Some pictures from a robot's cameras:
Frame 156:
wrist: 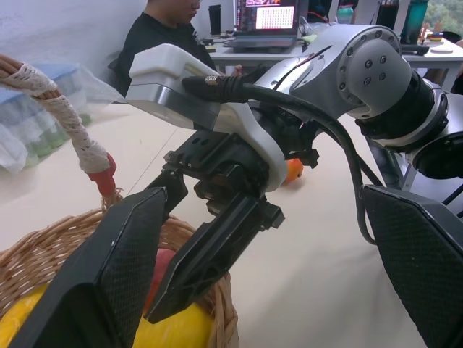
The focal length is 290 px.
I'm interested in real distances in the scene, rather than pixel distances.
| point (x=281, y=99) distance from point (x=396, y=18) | 141.2 cm. |
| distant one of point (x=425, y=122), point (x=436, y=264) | Point (x=425, y=122). |
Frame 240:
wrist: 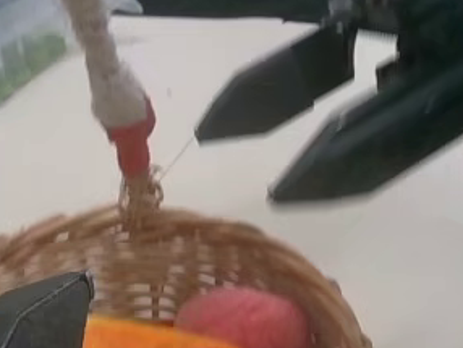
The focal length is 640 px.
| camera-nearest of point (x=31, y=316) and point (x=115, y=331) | Point (x=31, y=316). |
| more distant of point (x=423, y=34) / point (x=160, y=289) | Point (x=160, y=289). |
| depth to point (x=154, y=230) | 29.8 cm. |
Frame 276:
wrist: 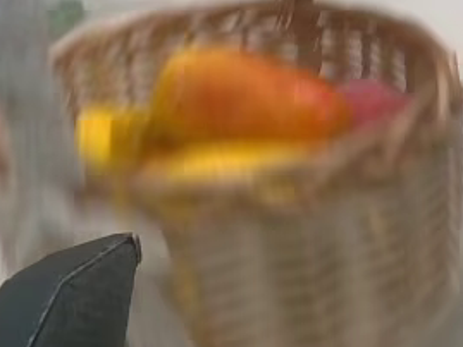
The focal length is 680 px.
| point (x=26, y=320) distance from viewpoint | 7.2 cm. |
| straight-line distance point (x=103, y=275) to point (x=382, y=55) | 25.7 cm. |
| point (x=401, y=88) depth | 30.4 cm. |
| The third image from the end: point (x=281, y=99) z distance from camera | 13.3 cm. |
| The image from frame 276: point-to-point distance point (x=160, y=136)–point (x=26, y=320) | 23.8 cm. |
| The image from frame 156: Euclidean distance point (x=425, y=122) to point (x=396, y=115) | 2.8 cm. |
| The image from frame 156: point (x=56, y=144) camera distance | 67.3 cm. |
